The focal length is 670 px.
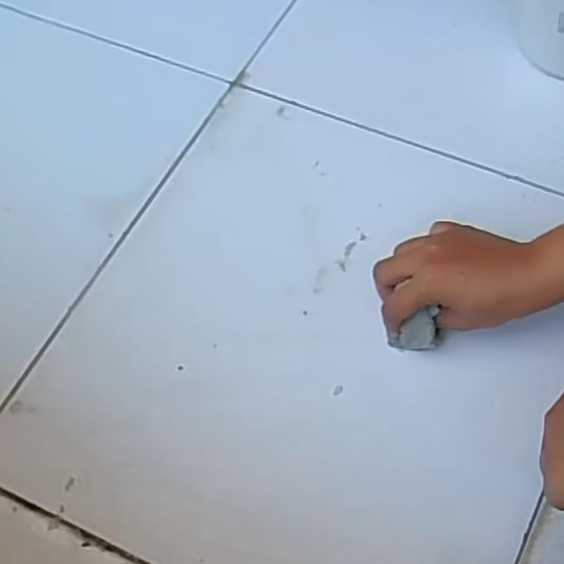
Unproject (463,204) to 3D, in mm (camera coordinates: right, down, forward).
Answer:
(159, -67, 572)

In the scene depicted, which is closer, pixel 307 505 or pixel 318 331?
pixel 307 505

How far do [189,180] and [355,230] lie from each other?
15.6 cm

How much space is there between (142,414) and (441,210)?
0.958 feet

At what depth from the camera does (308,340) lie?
0.54m

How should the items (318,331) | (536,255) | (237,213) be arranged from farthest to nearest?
(237,213)
(318,331)
(536,255)

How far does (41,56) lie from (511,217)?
482mm

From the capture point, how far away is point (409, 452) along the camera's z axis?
47.1cm

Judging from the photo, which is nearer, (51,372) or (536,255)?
(536,255)

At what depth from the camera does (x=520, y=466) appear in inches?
17.53

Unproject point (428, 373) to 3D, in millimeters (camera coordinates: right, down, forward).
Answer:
(112, 71, 497)

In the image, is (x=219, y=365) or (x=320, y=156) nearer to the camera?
(x=219, y=365)

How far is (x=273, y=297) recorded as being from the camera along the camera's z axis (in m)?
0.56

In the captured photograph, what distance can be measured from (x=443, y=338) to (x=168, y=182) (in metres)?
0.28

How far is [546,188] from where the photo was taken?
0.55 m

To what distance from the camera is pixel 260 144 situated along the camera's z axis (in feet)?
2.08

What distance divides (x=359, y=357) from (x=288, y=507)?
0.12 m

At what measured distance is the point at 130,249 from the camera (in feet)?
2.00

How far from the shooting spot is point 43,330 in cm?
59.7

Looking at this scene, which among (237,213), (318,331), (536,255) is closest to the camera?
(536,255)

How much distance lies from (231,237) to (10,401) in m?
0.21

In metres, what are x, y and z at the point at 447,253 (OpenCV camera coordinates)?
(0.116, -0.019, 0.456)

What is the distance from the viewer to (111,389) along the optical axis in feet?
1.81
